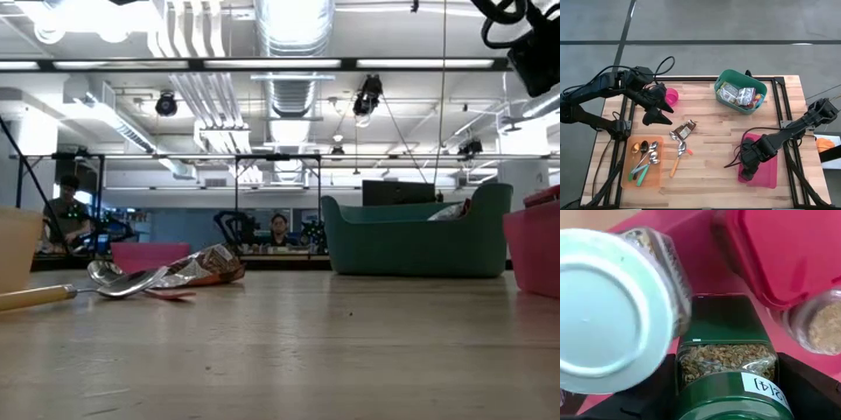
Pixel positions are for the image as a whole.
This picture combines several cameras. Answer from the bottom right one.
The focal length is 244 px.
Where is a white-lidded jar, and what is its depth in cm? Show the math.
Pixel: (582, 305)
Endpoints: (592, 229), (594, 393)
Size in the image = √((594 − 592)² + (393 − 229)²) = 164 px
Physical size ≈ 4.5 cm
Distance from the camera = focal length × physical size ÷ size in the image = 244 × 4.5 ÷ 164 = 6.7 cm
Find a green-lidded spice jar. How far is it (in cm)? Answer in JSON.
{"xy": [730, 416], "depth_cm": 7.0}
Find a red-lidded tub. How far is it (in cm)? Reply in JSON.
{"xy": [819, 239], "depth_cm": 8.4}
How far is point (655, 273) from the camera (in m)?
0.061
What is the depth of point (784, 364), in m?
0.092
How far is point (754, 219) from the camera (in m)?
0.080
